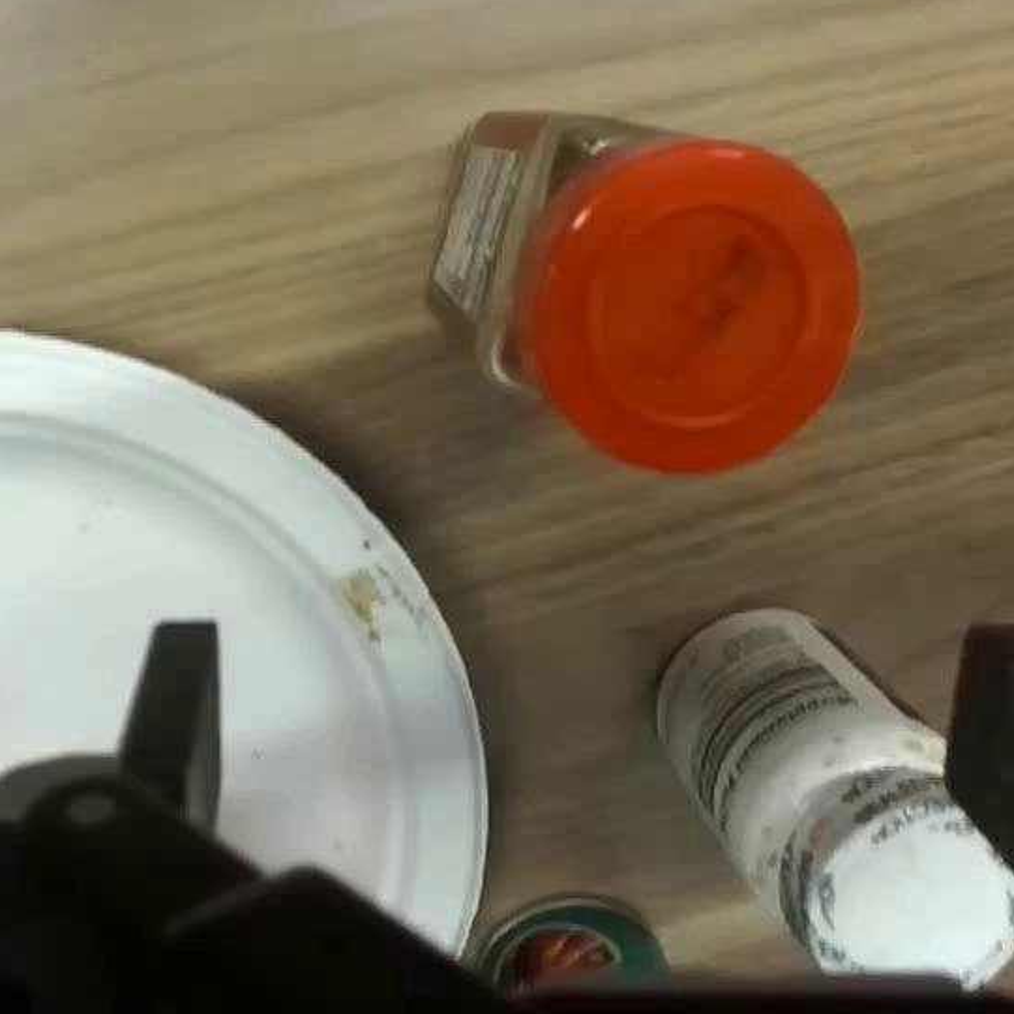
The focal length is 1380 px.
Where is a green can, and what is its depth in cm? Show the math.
Location: (572, 939)
Edges: (478, 951), (650, 931)
Apparent size = sqrt((650 - 478)**2 + (951 - 931)**2) = 173 px
Real size ~ 4.0 cm
Depth = focal length * real size / apparent size = 1380 * 4.0 / 173 = 31.9 cm
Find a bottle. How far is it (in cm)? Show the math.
Location: (647, 265)
Edges: (612, 455), (676, 133)
Apparent size = sqrt((676 - 612)**2 + (455 - 133)**2) = 328 px
Real size ~ 4.2 cm
Depth = focal length * real size / apparent size = 1380 * 4.2 / 328 = 17.7 cm
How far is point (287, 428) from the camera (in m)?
0.291
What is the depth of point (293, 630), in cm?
29.8
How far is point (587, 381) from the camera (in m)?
0.179
